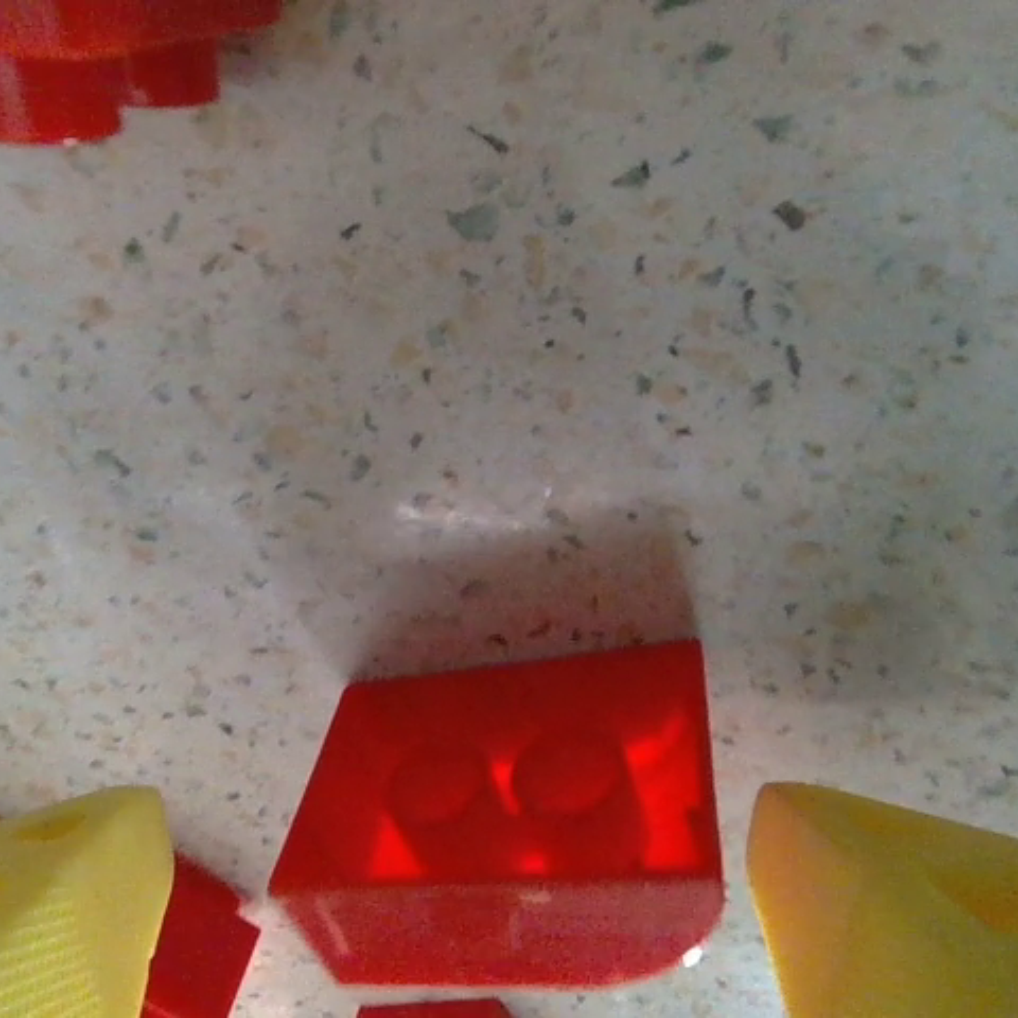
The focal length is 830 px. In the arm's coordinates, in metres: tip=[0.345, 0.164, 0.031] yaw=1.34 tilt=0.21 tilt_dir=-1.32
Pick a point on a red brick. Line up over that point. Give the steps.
Red brick: pixel (505, 815)
Where the gripper would land: (456, 825)
Error right in the picture ~ 0.007 m
Error up in the picture ~ 0.007 m
Picture right, in the arm's axes = (cos(yaw), sin(yaw)) = (cos(1.34), sin(1.34)) = (0.229, 0.973)
Picture up, in the arm's axes = (-sin(yaw), cos(yaw)) = (-0.973, 0.229)
Move = error right * picture right + error up * picture up = 0.007 * (0.229, 0.973) + 0.007 * (-0.973, 0.229) = (-0.005, 0.008) m
Goal = tip + move = (0.345, 0.164) + (-0.005, 0.008) = (0.340, 0.172) m
Distance to move = sqrt((-0.005)**2 + 0.008**2) = 0.009 m
Lined up before the move (within 0.02 m)? 0.009 < 0.02, so yes
